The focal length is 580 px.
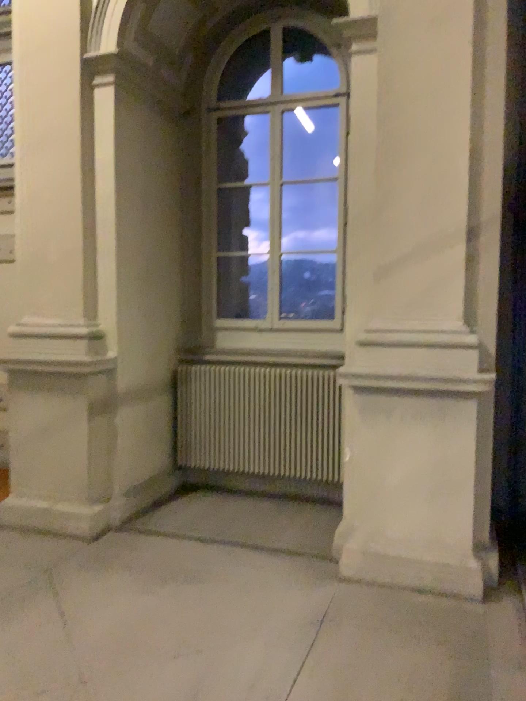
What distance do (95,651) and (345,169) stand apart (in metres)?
3.14

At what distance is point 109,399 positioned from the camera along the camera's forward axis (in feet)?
14.7

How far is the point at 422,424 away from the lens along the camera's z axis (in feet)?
11.4

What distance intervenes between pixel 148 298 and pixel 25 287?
3.13ft

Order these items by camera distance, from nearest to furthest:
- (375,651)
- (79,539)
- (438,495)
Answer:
(375,651), (438,495), (79,539)

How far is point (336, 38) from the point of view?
387cm

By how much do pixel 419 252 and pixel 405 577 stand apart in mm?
1966

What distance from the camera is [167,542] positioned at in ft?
13.9

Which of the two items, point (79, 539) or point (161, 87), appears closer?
point (79, 539)

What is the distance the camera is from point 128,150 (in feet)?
15.0

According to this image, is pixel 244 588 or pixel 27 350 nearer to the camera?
pixel 244 588

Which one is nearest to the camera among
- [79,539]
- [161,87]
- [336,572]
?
[336,572]

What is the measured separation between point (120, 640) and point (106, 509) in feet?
4.98

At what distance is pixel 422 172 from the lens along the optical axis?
3.49 m

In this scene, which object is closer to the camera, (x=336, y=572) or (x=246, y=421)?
(x=336, y=572)

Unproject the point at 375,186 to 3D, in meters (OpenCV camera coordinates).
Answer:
(0.70, -0.97, 3.62)

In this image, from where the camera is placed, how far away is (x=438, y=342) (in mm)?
3475

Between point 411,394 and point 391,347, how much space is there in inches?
11.9

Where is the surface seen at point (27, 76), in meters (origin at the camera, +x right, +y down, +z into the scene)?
(-1.72, -1.96, 4.29)

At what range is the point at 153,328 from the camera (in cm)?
496

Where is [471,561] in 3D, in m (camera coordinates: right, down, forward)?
(1.24, 1.30, 3.47)

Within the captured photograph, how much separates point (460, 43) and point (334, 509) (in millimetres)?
3369

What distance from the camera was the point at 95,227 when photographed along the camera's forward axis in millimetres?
4359
